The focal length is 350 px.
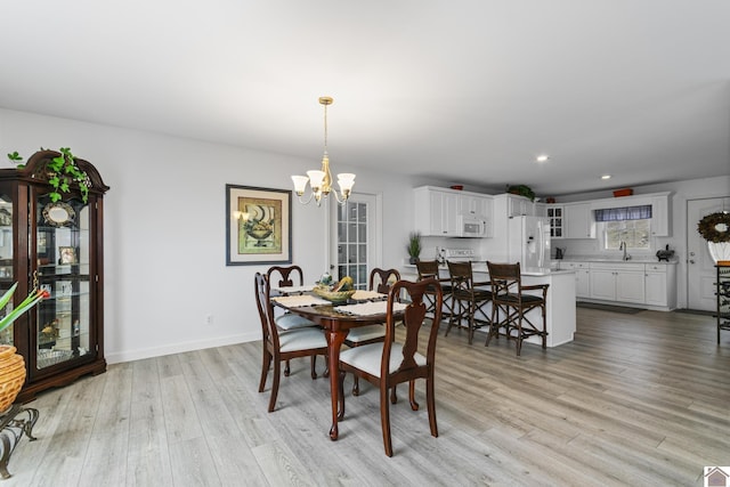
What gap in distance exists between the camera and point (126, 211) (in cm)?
363

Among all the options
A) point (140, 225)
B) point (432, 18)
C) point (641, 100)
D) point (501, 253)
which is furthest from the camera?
point (501, 253)

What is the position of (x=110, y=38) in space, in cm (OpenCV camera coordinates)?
(-149, -120, 205)

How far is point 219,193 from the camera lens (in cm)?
418

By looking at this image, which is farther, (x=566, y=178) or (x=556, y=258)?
(x=556, y=258)

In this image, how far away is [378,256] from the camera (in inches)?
216

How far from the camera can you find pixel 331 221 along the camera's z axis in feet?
16.6

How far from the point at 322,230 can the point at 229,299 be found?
1.50 meters

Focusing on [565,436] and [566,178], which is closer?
[565,436]

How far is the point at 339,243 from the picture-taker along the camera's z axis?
5141 mm

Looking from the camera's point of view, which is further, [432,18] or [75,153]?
[75,153]

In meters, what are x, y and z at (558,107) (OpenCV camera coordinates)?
(1.69, -1.19, 3.08)

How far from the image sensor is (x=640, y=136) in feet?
12.7

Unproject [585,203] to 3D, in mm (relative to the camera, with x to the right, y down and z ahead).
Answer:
(4732, -856, 7555)

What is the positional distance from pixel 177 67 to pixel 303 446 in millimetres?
2581

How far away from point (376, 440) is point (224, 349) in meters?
2.52

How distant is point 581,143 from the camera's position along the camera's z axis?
13.5 ft

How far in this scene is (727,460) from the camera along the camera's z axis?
1.94m

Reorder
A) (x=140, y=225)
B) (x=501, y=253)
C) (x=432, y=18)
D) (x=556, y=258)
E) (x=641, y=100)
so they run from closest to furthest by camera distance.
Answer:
(x=432, y=18), (x=641, y=100), (x=140, y=225), (x=501, y=253), (x=556, y=258)

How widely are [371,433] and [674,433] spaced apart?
6.23 feet

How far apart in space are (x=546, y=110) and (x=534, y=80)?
673 mm

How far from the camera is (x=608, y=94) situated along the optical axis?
280 cm

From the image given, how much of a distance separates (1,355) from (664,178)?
8.59 meters
